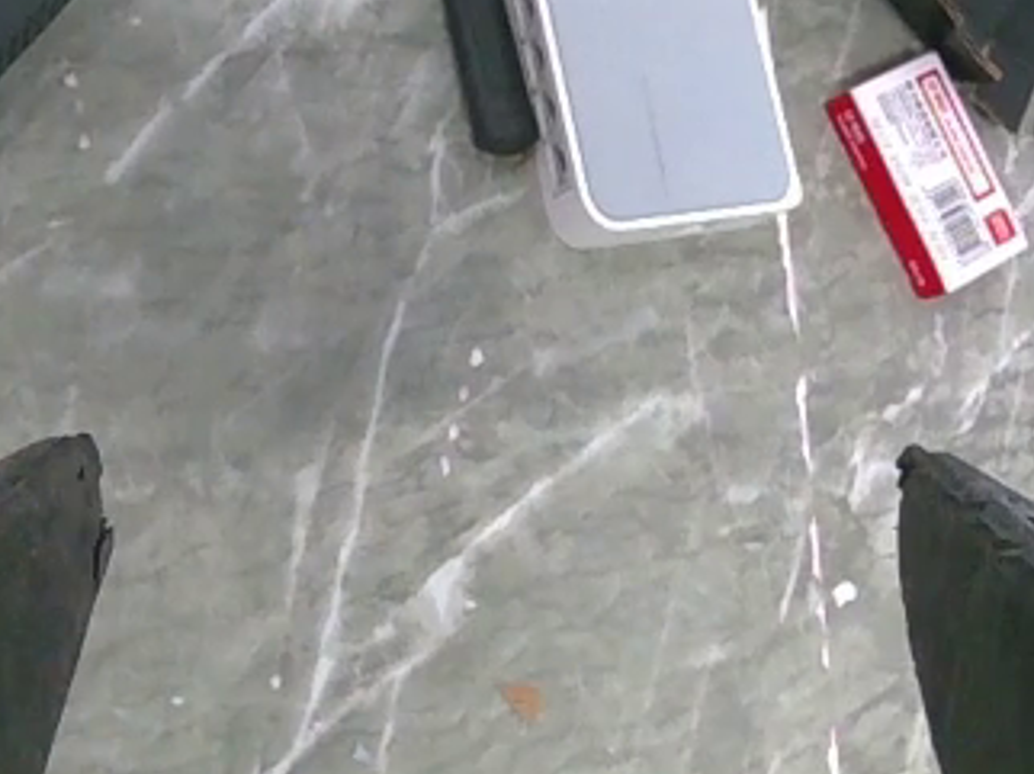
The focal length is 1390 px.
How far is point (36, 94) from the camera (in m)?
0.332
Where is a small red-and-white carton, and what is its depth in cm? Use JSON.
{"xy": [897, 117], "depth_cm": 42.1}
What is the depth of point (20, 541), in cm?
12.9
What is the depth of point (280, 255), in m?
0.350
